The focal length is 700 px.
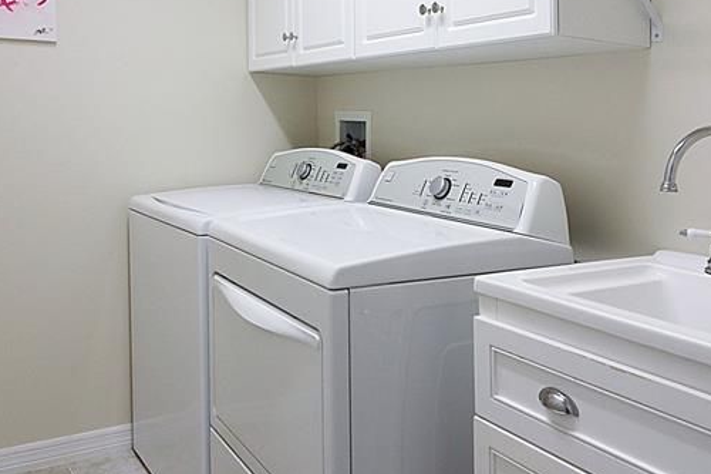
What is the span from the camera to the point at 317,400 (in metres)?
1.49

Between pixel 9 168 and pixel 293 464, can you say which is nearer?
pixel 293 464

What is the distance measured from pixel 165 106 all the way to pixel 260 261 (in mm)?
1246

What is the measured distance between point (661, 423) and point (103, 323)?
6.86ft

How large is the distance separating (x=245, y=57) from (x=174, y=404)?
4.58 ft

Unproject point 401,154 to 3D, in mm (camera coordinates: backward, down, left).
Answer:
(-2600, -315, -167)

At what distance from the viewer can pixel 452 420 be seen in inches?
63.2

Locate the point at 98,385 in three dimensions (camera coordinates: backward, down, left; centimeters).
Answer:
(-266, 54, 97)

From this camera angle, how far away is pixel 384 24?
78.6 inches

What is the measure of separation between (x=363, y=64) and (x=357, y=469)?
4.51ft

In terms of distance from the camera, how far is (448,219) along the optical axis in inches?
76.5

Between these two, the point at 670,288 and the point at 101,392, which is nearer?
the point at 670,288

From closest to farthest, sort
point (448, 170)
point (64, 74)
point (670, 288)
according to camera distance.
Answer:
point (670, 288)
point (448, 170)
point (64, 74)

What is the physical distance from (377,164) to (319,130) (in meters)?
0.64

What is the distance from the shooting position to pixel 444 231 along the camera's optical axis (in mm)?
1764

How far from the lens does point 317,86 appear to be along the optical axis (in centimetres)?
306

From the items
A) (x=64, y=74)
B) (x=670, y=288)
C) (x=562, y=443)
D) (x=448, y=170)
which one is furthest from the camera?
(x=64, y=74)

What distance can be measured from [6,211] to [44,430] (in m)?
0.81

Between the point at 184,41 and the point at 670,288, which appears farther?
the point at 184,41

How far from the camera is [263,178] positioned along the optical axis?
283 centimetres

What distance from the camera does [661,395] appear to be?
1078 millimetres

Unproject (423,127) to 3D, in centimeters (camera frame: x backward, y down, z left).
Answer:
(-248, -40, -24)

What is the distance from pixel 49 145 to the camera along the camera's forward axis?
2432 millimetres
